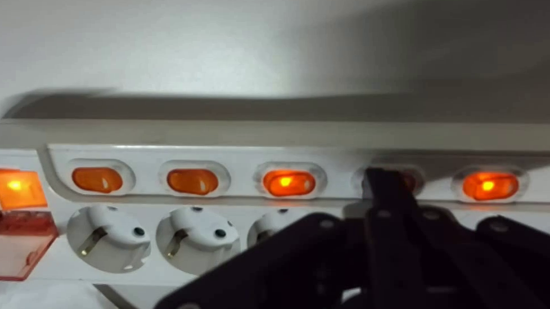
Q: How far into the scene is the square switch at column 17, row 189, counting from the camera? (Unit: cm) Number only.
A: 19.8
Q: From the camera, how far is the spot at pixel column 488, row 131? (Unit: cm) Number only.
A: 17.5
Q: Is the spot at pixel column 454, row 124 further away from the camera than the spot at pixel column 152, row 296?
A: no
